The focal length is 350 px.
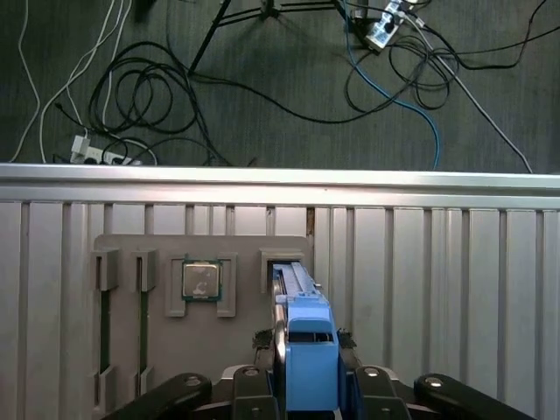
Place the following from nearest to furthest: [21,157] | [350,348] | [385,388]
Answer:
[385,388], [350,348], [21,157]

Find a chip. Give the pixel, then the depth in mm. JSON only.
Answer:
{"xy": [200, 280], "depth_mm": 317}

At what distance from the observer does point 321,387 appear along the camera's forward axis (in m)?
0.127

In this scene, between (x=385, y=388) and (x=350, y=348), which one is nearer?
(x=385, y=388)

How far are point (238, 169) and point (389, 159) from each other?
956 mm

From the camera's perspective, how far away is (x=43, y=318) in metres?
0.329

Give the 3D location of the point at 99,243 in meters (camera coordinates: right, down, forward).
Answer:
(-0.171, 0.028, 0.325)

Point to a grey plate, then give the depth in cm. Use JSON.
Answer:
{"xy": [122, 253], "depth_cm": 32.4}

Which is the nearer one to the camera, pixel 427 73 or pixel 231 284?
pixel 231 284

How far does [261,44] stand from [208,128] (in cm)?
33.8

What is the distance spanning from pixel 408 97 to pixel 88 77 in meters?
1.093

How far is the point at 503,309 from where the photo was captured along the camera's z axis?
349mm

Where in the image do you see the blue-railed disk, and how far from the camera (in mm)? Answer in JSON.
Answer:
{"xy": [297, 280], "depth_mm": 201}

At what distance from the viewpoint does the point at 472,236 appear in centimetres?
34.9

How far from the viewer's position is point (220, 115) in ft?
3.820

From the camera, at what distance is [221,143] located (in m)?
1.162

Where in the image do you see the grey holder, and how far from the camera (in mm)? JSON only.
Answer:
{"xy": [157, 248], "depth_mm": 325}

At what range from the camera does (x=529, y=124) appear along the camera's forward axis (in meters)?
1.214

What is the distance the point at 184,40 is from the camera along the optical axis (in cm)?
116.3

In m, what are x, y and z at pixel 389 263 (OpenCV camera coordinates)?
(0.110, 0.049, 0.346)

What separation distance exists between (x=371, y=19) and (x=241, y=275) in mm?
1114
